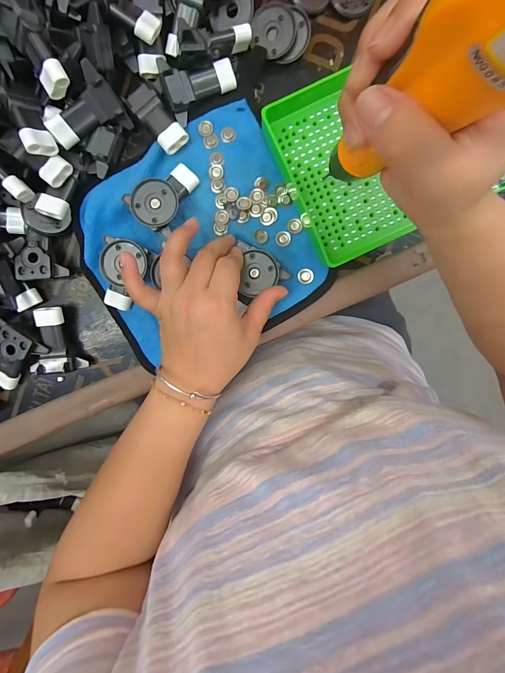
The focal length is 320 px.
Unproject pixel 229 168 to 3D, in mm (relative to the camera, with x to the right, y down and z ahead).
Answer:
(-23, -164, 290)

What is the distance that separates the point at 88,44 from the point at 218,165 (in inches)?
5.56

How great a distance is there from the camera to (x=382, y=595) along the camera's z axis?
190mm

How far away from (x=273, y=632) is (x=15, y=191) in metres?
0.352

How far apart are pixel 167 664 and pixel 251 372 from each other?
8.52 inches

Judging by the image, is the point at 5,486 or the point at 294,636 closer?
the point at 294,636

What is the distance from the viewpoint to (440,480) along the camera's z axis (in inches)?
8.44

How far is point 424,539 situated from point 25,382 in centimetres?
35.8

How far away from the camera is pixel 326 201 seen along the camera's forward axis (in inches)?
11.40

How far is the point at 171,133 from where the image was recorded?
0.879 ft

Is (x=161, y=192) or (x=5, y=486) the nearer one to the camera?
(x=161, y=192)

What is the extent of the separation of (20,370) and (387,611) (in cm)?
34.3

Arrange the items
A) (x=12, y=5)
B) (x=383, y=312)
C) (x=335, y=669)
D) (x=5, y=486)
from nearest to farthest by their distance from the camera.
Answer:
1. (x=335, y=669)
2. (x=12, y=5)
3. (x=5, y=486)
4. (x=383, y=312)

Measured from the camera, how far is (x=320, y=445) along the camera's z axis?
0.261 m

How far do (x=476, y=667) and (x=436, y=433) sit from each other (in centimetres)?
11.4

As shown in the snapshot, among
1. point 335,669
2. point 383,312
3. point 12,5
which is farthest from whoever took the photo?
point 383,312

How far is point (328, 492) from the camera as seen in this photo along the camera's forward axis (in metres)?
0.228

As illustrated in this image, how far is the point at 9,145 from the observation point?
0.848 ft

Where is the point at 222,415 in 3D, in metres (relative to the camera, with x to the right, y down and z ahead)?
(-0.032, 0.076, 0.346)

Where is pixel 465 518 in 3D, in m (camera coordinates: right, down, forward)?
(0.112, 0.093, 0.192)

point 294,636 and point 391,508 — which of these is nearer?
point 294,636

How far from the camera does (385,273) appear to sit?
30.4cm

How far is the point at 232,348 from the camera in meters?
0.249
